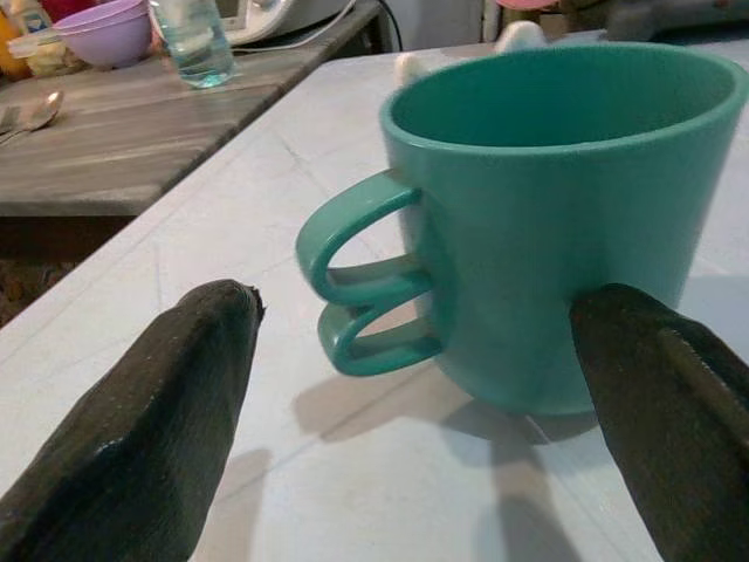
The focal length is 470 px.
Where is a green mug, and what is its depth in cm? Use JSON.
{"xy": [552, 175], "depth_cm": 8.7}
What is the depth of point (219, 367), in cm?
7.8
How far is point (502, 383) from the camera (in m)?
0.132
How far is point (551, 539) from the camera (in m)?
0.122
